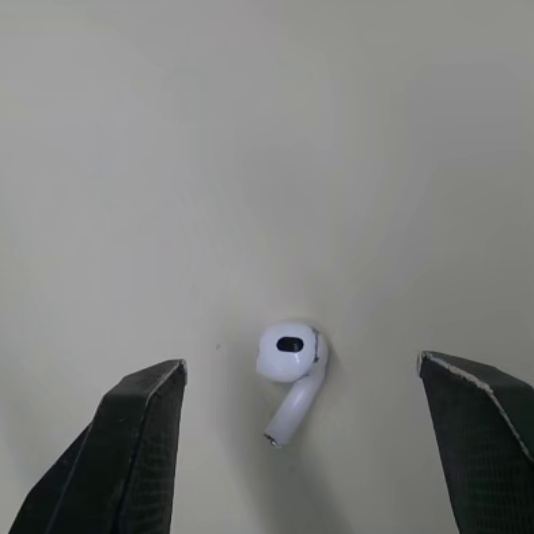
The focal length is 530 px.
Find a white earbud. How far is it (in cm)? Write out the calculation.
Pixel: (294, 349)
Opposite edges: (292, 322), (292, 435)
Apparent span = 435 - 322 = 113 px
Real span ≈ 2.9 cm
Depth = focal length * real span / apparent span = 530 * 2.9 / 113 = 13.6 cm
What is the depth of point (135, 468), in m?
0.067
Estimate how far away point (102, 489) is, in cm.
6.3
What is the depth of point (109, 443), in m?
0.069
